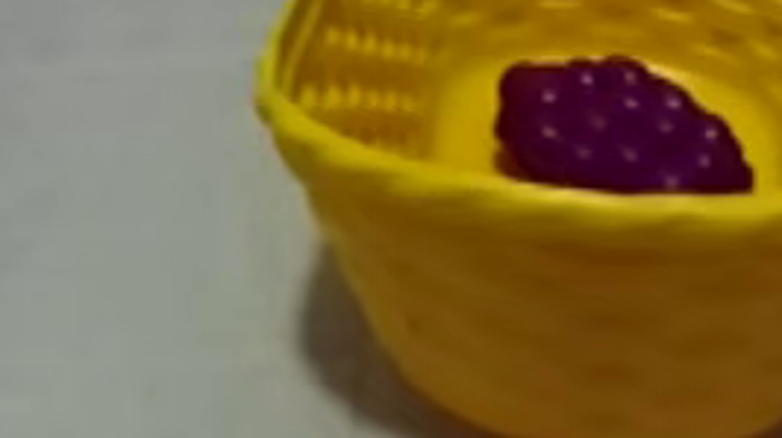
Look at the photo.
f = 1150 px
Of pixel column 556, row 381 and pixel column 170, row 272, pixel column 556, row 381 is higher.
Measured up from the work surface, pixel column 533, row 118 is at 4.0 centimetres.
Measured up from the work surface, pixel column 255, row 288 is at 0.0 centimetres.
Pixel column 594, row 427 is 2.2 centimetres above the work surface.
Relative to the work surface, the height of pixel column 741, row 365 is 5.1 centimetres.
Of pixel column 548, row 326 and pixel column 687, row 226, pixel column 687, row 226 is higher.
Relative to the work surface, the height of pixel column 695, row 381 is 4.6 centimetres.
